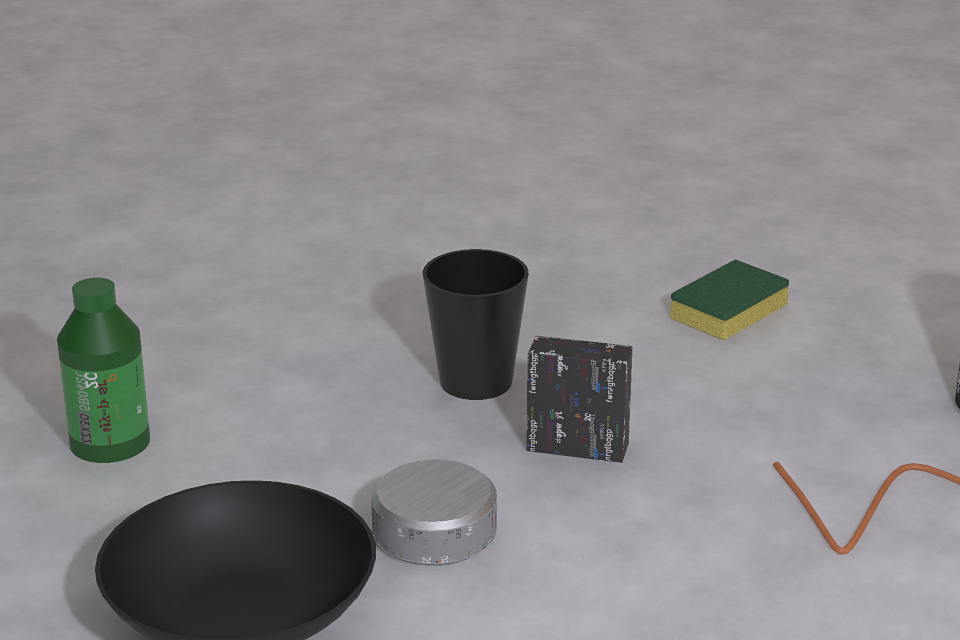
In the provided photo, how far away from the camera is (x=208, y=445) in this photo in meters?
1.419

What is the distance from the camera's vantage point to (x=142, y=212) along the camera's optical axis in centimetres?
178.0

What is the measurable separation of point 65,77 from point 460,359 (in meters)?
0.819

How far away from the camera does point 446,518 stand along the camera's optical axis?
4.171 ft

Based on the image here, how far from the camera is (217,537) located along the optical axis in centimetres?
128.7

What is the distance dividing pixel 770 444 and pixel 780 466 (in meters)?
0.038

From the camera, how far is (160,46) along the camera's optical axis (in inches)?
85.52

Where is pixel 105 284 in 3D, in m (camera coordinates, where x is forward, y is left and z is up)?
(1.367, 0.266, 0.025)

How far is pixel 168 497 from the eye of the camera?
1.280 metres

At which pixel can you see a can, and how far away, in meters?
[434, 512], 1.278 meters

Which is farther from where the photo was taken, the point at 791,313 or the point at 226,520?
the point at 791,313

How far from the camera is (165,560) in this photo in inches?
49.82

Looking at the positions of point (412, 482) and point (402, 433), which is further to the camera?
point (402, 433)

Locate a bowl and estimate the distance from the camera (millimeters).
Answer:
[236,563], 1279 millimeters

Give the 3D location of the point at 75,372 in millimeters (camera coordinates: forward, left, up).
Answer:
(1366, 287, -37)

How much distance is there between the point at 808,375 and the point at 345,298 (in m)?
0.394

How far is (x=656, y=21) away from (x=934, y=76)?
1.108 feet

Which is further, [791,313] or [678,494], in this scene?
[791,313]

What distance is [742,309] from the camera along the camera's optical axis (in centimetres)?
156.1
